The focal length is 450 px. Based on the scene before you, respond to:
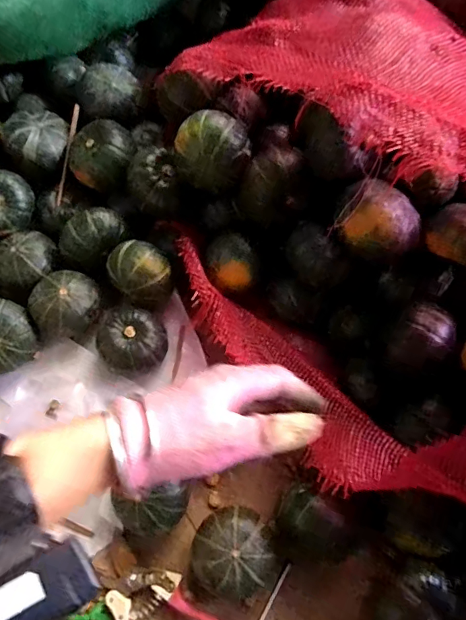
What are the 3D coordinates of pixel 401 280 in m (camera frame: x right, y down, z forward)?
(0.198, -0.035, 0.531)

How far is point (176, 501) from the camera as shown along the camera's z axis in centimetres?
52.1

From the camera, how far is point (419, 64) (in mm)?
491

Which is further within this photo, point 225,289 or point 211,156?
point 225,289

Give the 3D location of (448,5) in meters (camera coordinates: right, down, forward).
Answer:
(0.305, -0.431, 0.638)

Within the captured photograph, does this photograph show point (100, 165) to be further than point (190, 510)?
Yes

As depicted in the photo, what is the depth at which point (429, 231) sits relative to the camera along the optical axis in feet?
1.609

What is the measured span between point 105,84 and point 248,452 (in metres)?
0.617

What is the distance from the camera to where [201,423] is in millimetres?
256

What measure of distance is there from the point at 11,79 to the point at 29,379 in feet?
1.581

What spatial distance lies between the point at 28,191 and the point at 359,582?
2.217ft

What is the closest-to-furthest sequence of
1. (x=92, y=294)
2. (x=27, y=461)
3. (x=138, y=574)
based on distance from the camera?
(x=27, y=461)
(x=138, y=574)
(x=92, y=294)

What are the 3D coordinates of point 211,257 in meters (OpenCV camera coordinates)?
(-0.030, -0.072, 0.618)

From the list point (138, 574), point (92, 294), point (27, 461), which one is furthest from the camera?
point (92, 294)

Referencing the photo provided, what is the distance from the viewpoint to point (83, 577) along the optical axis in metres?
0.224

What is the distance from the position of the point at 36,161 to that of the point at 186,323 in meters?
0.317

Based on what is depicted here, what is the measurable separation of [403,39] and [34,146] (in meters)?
0.500

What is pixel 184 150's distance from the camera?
560 millimetres

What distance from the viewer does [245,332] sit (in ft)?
1.918

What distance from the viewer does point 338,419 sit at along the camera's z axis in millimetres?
521

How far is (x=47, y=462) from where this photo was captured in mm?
234

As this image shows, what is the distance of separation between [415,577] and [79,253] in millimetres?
571
